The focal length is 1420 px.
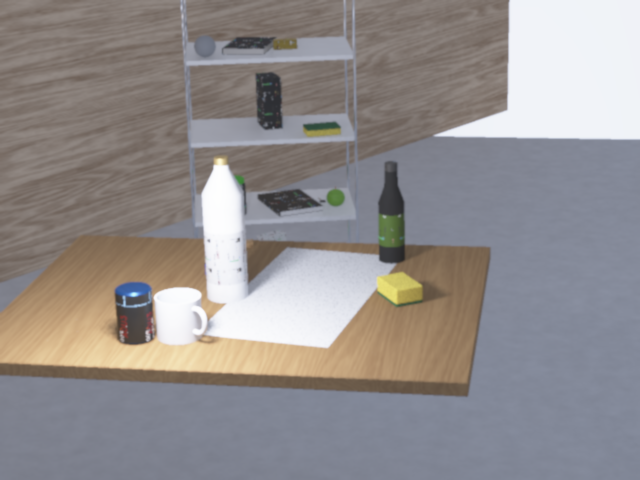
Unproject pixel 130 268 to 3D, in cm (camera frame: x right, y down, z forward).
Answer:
(-43.6, 6.6, 327.3)

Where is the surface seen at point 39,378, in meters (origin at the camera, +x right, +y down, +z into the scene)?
(-0.925, 0.457, 4.694)

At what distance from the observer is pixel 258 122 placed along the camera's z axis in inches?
182.62

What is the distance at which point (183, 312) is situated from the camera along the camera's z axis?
2.811 metres

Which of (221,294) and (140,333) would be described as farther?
(221,294)

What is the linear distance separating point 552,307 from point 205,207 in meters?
2.463

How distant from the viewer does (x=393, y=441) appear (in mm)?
4190

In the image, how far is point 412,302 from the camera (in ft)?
9.861

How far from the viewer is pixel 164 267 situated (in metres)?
3.274

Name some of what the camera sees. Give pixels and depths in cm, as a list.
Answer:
- mug (179, 316): 281.1 cm
- bottle (224, 235): 299.5 cm

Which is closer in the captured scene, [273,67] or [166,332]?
[166,332]

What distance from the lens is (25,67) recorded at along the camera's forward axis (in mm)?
5484

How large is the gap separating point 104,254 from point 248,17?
3172mm

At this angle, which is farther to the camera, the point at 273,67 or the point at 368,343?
the point at 273,67

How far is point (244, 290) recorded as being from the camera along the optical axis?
3.058 metres

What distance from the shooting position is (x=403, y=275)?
3.066m

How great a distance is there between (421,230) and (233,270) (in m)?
3.116

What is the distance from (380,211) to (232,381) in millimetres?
695
